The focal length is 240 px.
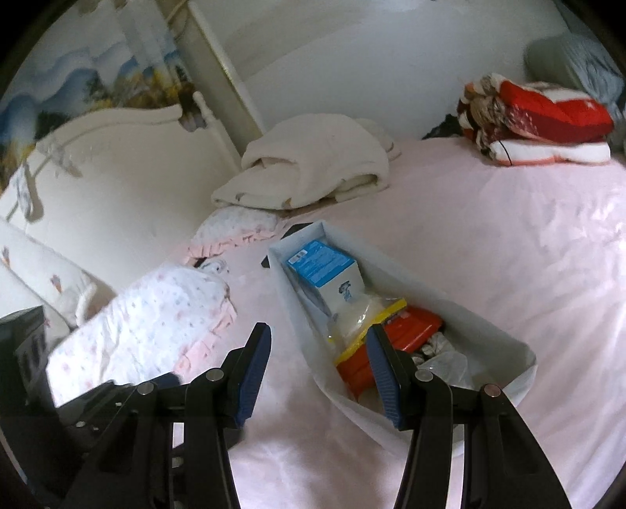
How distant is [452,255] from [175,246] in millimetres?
871

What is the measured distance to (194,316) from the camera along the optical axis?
1.485 feet

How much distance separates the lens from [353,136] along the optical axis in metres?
0.67

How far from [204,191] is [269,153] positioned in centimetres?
38.4

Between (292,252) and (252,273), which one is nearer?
(292,252)

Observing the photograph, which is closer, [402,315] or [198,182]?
[402,315]

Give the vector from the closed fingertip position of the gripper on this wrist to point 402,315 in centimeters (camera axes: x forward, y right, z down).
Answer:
(10.2, 8.3, 1.2)

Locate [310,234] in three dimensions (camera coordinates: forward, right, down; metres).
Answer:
(0.374, -0.013, -0.052)

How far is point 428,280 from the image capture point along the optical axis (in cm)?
31.9

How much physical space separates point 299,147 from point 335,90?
49.1cm

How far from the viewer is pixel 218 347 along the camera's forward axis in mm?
414

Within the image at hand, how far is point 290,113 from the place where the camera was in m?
1.01

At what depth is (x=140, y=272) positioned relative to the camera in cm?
64.5

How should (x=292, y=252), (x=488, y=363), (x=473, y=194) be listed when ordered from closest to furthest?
(x=488, y=363) → (x=292, y=252) → (x=473, y=194)

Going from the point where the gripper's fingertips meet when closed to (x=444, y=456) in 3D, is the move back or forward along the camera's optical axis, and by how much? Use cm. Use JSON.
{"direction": "back", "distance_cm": 8.9}

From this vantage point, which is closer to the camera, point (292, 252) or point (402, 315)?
point (402, 315)

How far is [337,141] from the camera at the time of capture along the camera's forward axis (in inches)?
26.30

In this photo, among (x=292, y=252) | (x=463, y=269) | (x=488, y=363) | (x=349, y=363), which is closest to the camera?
(x=488, y=363)

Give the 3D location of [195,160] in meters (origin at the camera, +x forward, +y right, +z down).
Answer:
(0.901, -0.549, -0.478)

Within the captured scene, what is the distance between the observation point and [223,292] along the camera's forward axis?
523mm

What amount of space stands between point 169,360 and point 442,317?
47.4 centimetres

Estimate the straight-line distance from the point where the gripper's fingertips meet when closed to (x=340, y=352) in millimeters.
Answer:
127

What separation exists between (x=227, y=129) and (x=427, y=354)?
1.37 m

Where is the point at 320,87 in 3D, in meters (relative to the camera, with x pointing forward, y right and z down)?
(0.891, 0.009, -0.831)

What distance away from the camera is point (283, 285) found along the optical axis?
281mm

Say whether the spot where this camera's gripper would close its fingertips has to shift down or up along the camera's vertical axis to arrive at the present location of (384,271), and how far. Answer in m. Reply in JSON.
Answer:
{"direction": "up", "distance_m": 0.033}

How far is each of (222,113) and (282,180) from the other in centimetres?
76.3
